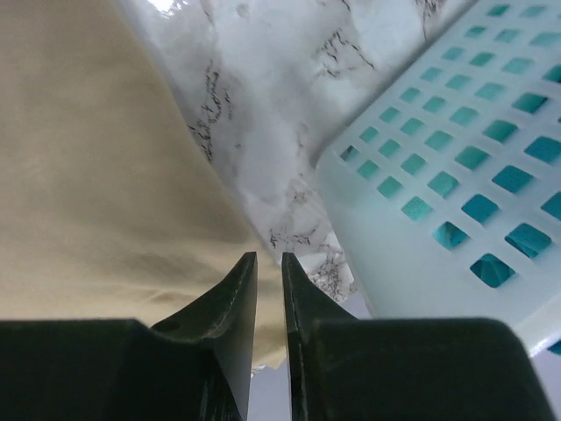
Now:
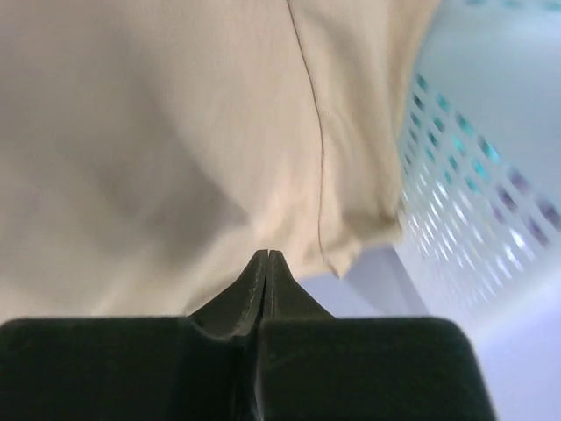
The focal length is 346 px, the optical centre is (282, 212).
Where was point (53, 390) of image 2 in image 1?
on the gripper
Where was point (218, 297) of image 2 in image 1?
on the gripper
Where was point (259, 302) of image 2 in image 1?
on the gripper
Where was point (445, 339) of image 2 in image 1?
on the gripper
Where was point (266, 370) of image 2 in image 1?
on the gripper
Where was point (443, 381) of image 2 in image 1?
on the gripper
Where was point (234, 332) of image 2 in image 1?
on the gripper
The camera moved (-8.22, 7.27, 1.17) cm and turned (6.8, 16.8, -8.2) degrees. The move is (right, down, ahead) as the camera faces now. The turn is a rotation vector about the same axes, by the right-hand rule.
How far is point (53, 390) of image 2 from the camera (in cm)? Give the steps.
Same point in image 1: it moves with the camera, so can't triangulate
Estimated depth ≈ 3.0 cm
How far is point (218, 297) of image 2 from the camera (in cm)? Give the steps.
Same point in image 1: it moves with the camera, so can't triangulate
Estimated depth ≈ 9.5 cm
